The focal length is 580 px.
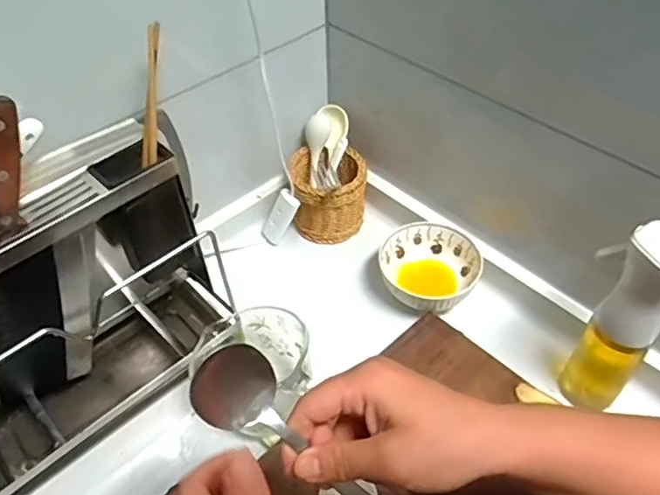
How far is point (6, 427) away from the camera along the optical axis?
0.584m

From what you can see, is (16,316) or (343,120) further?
(343,120)

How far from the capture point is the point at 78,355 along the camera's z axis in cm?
57.5

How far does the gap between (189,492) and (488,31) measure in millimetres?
429

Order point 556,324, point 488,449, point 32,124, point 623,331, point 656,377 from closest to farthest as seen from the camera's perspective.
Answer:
point 488,449
point 32,124
point 623,331
point 656,377
point 556,324

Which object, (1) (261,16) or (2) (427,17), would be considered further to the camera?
(1) (261,16)

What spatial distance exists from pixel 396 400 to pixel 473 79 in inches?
14.96

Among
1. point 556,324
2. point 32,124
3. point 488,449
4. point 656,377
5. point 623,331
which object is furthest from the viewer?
point 556,324

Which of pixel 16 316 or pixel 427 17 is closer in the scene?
pixel 16 316

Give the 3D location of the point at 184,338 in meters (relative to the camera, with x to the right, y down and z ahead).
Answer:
(-0.167, 0.105, 0.655)

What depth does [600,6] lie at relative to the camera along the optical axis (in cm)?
40.0

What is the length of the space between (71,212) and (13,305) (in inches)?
3.67

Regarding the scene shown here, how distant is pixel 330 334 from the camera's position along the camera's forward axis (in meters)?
0.741

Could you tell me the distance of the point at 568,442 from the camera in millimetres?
295

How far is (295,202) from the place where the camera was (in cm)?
71.8

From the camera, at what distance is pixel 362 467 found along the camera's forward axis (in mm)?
286

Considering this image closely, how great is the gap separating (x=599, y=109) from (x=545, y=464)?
0.340 m

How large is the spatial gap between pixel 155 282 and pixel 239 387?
1.431 ft

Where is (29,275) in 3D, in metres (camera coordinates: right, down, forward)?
(-0.248, 0.023, 0.465)

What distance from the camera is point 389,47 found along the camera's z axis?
63.1cm

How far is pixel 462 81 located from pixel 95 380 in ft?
1.642

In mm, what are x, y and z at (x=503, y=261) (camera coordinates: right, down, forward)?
(197, 15, 666)

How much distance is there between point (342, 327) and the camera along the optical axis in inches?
28.99
